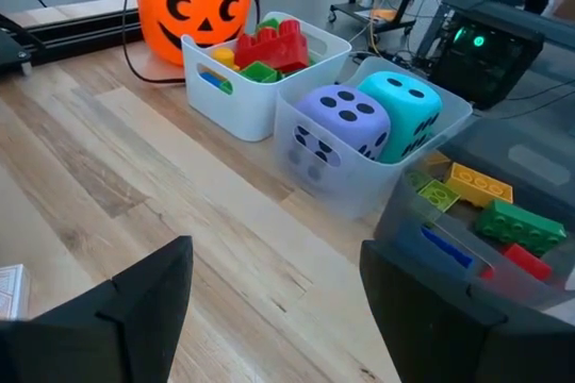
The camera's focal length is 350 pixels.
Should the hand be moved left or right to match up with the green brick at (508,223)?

right

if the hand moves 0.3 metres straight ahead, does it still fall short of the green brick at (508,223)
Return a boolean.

False

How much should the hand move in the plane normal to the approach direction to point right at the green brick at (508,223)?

Right 0.244 metres; down 0.090 metres

